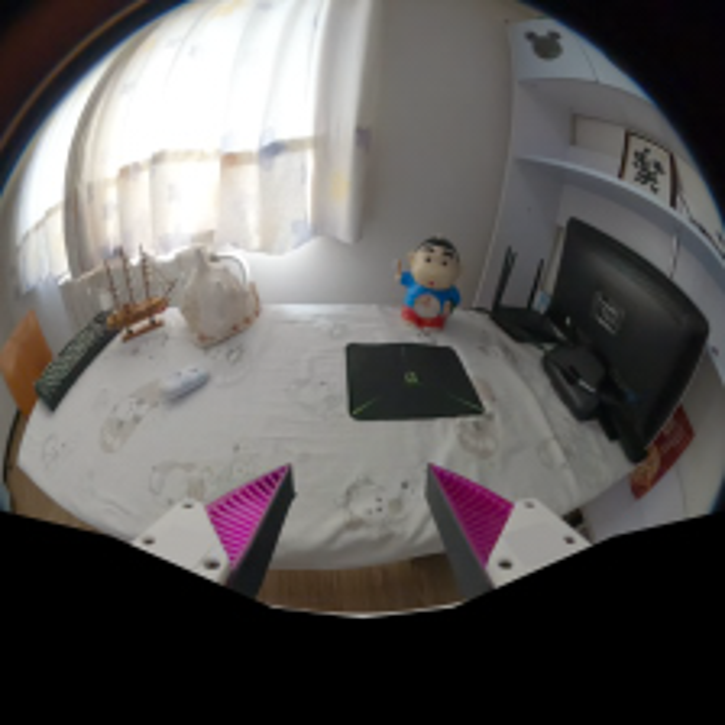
Looking through the camera, the table at pixel (309, 438) is about 0.415 m away.
The distance from the camera to the point at (548, 205) is 0.746 m.
distance from the doll at pixel (428, 286) to the pale bag at pixel (218, 299) is roughly 0.451 m
For the point at (422, 454) versus the black mat at pixel (415, 383), closer to the camera is the point at (422, 454).
The depth of the point at (131, 406) is 0.386 m.
The doll at pixel (428, 286) lies at roughly 0.601 m from the camera.
Of the pale bag at pixel (218, 299) and the point at (513, 525), nearest the camera position is the point at (513, 525).
The depth of the point at (134, 390) is 0.416 m.
